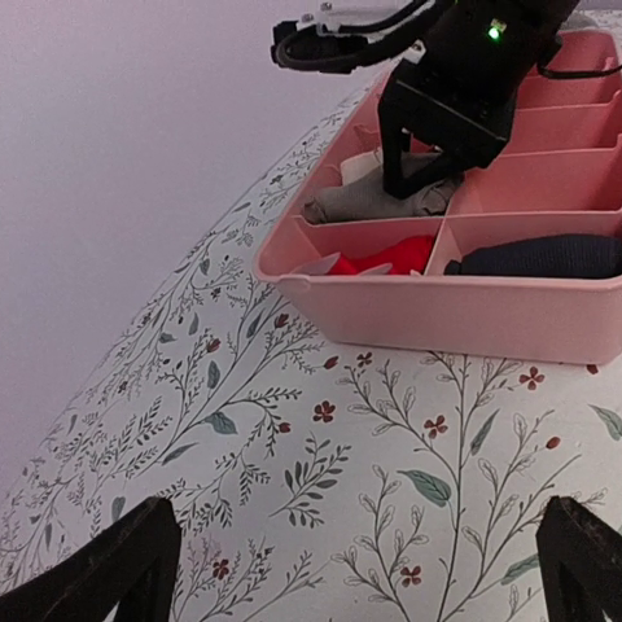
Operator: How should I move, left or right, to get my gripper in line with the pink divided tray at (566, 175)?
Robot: right
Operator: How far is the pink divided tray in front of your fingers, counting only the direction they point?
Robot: 20.5cm
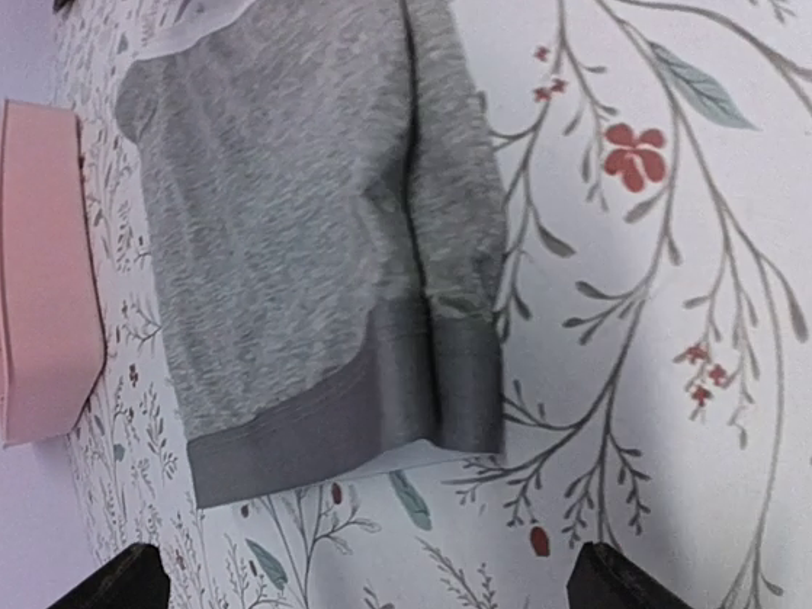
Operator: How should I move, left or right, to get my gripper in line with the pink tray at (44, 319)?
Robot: left
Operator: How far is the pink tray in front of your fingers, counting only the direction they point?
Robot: 22.2cm
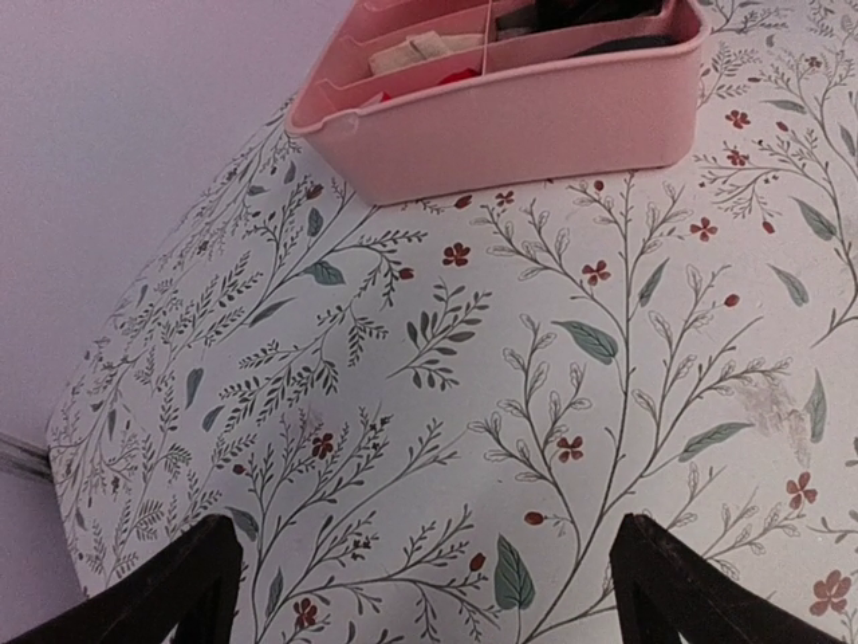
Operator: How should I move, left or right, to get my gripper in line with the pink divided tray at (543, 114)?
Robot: right
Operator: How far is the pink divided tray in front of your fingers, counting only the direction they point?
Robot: 16.1cm
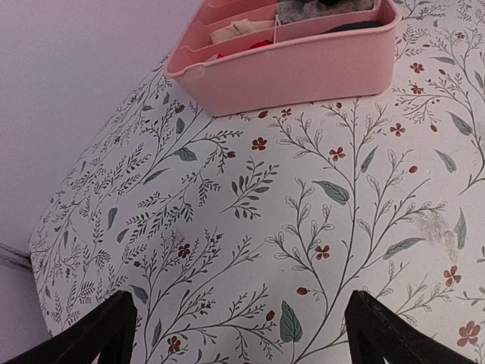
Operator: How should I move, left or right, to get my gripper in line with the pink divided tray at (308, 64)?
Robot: right
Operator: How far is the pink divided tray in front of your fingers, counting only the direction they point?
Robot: 16.3cm
